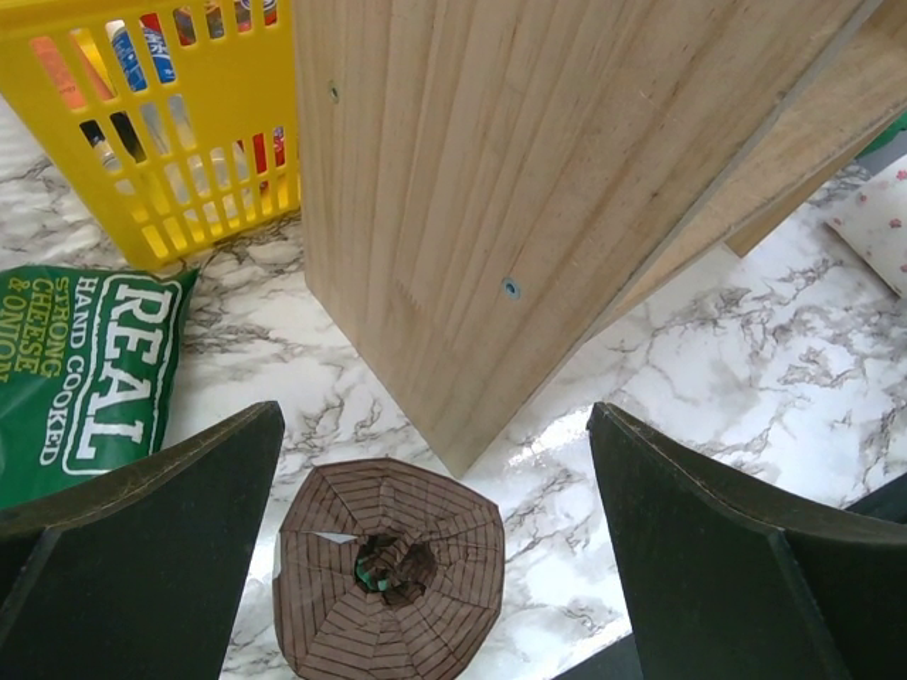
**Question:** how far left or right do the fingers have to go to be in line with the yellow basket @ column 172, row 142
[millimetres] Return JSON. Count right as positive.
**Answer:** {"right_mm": -161}

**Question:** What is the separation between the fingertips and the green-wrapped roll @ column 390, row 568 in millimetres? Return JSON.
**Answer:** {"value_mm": 148}

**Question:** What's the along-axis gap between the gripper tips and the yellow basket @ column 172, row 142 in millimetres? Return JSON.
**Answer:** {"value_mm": 218}

